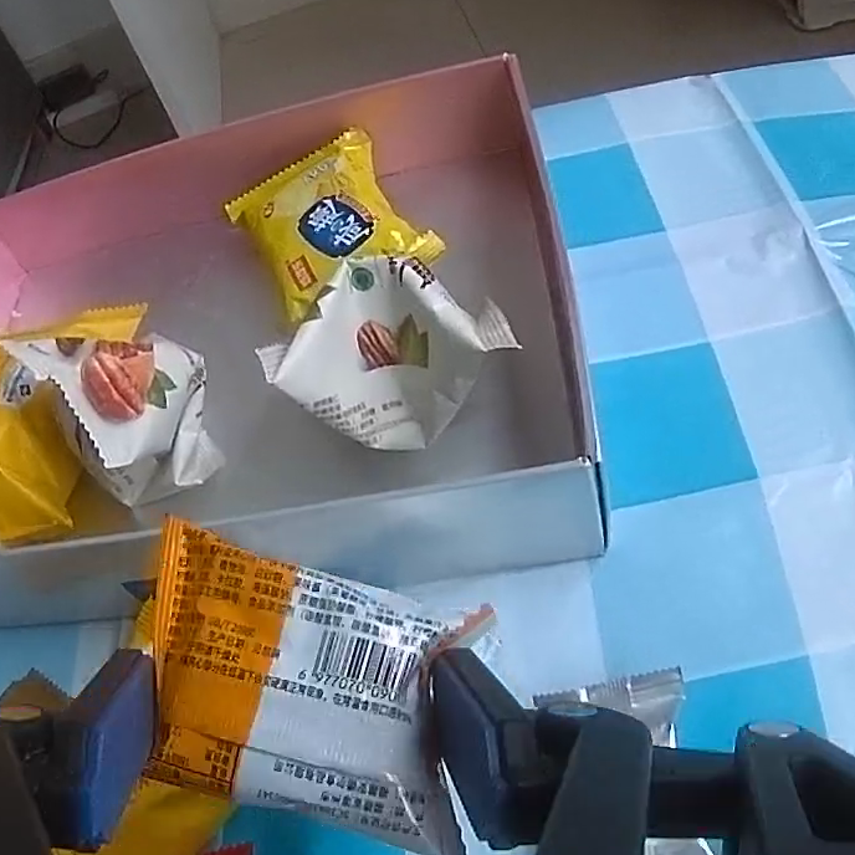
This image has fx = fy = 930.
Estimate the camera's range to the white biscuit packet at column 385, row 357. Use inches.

10.8 in

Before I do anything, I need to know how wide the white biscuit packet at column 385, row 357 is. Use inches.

2.1 in

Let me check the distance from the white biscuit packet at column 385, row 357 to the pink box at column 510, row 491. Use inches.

2.6 in

